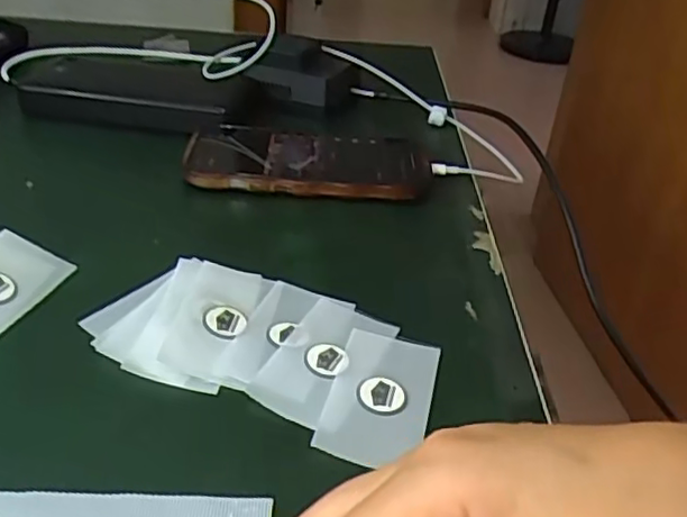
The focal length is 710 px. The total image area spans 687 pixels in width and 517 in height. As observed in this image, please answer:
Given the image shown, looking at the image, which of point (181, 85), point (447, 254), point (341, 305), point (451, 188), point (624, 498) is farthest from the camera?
point (181, 85)

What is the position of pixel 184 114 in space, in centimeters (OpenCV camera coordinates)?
(-10.8, -9.8, 48.1)

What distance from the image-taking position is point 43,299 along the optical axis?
0.324 meters

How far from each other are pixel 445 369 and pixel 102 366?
145mm

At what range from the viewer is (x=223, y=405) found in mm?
283

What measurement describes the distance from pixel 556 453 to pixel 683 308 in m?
1.095

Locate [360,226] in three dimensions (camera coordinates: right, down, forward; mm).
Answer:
(10, -18, 405)

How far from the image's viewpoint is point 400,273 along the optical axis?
14.43 inches

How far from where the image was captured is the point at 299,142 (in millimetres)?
468

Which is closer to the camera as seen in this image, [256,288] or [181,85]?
[256,288]

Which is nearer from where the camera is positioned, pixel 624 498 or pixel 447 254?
pixel 624 498

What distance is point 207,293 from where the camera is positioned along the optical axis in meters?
0.328

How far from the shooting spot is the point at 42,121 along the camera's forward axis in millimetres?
489

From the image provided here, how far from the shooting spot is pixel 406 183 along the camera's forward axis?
0.431 meters

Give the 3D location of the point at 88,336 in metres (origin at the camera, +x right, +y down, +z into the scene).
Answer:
(-0.110, 0.034, 0.305)

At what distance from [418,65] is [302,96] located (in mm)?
229

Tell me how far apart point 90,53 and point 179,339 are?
1.127 feet

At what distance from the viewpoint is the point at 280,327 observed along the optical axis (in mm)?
318

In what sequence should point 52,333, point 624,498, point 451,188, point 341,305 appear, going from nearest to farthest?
point 624,498, point 52,333, point 341,305, point 451,188

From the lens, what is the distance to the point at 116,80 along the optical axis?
1.681 feet

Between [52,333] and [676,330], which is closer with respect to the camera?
[52,333]

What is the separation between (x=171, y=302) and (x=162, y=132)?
20.7 centimetres

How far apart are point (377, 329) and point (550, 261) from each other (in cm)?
142.7
